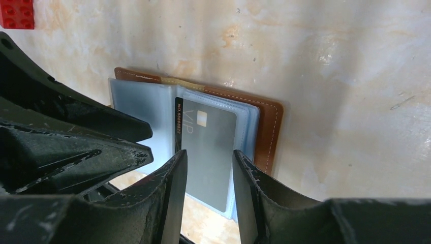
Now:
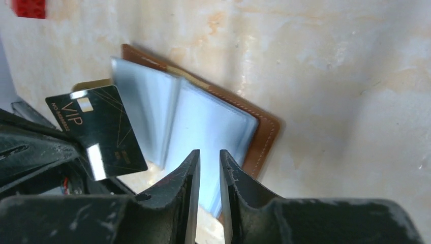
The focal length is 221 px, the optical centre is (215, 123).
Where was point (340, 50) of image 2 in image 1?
[368, 65]
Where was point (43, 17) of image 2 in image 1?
[32, 27]
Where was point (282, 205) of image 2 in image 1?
on the gripper
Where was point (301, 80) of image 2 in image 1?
[326, 95]
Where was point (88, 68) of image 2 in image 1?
[86, 80]
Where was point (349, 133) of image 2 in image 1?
[379, 148]
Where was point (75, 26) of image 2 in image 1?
[69, 37]
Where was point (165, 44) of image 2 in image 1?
[173, 57]
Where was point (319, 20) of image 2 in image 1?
[346, 34]
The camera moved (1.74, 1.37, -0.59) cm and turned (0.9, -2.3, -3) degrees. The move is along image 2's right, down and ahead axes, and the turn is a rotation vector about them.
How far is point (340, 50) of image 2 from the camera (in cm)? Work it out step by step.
Same point in image 1: (368, 65)
Lens distortion: small
With the camera's turn undone = (368, 65) rotated by (-0.9, 2.3, 3) degrees = (384, 76)
Shift in x = 384 - 340 = 44 px
Pixels from centre = 384 - 215 = 169 px
Depth = (focal length × move right - pixels from centre × move ahead) / shift = (221 × 1.74 - 169 × (-0.59)) / 44 = (384.54 - (-99.71)) / 44 = 484.25 / 44 = 11.0 cm
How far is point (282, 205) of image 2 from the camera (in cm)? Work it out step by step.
Same point in image 1: it moves with the camera, so can't triangulate
Depth ≈ 3.3 cm
